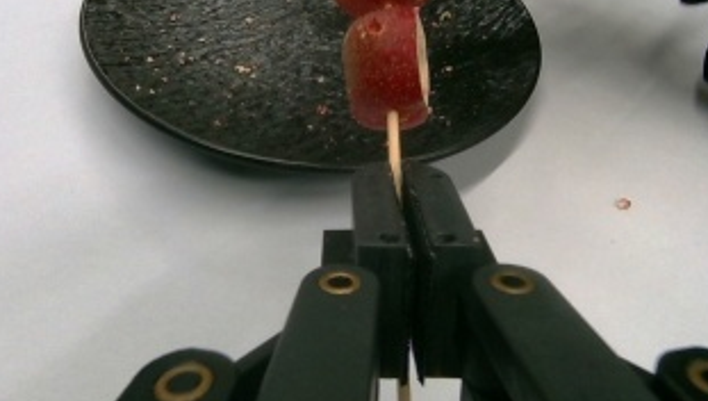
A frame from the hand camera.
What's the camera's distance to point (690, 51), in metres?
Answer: 0.283
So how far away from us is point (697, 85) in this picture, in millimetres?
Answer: 262
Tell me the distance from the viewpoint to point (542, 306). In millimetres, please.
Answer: 66
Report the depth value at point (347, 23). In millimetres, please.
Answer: 245
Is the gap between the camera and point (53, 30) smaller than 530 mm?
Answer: yep
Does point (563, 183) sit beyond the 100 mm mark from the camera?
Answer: yep
